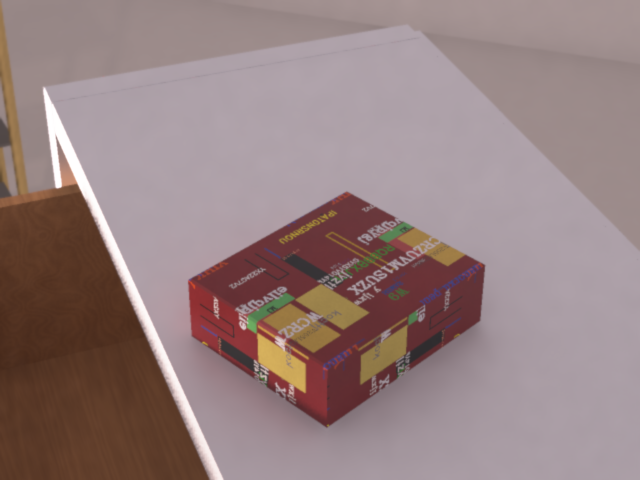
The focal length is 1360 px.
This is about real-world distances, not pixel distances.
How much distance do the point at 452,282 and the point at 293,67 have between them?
0.232 meters

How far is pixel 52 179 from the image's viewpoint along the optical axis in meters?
3.455

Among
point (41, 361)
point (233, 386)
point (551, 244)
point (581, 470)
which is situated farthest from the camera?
point (41, 361)

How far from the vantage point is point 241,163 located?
2.027 feet

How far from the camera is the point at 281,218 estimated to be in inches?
22.89

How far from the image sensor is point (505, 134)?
640mm

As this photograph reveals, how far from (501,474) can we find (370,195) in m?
0.176

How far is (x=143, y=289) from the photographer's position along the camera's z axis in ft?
1.771

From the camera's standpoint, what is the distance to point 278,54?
0.705 metres

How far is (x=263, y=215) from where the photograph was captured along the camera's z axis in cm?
58.3

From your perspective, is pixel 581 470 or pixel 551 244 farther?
pixel 551 244

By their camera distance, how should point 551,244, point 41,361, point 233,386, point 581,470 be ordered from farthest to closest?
1. point 41,361
2. point 551,244
3. point 233,386
4. point 581,470

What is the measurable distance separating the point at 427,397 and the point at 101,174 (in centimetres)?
20.3

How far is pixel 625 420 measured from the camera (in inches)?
18.82

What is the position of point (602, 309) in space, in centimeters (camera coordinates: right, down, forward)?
(11.1, 2.7, 53.0)

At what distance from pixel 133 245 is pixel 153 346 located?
2.12 inches

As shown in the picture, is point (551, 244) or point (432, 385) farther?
point (551, 244)

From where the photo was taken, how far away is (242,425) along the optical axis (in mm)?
475

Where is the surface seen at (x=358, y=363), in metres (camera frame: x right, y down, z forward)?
(0.013, 0.043, 0.471)

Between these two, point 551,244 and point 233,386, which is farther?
point 551,244

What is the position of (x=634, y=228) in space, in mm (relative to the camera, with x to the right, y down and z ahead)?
(762, -28, 3281)

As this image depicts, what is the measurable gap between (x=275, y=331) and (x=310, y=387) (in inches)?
0.91

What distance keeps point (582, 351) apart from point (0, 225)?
306 mm
